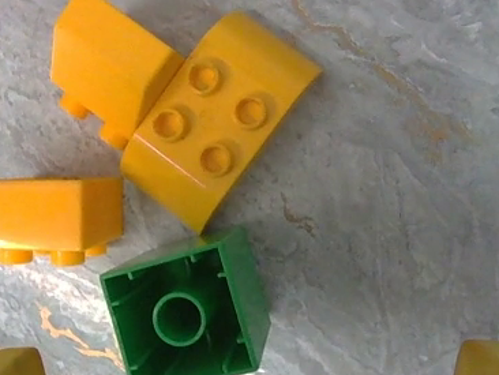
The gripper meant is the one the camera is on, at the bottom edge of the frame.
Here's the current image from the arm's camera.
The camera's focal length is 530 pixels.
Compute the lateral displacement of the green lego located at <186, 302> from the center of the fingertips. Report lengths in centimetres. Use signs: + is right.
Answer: -1.6
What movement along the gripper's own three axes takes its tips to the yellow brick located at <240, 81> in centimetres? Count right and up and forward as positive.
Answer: -0.2, 3.1, 7.3
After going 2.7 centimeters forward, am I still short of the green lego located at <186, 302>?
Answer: Yes.
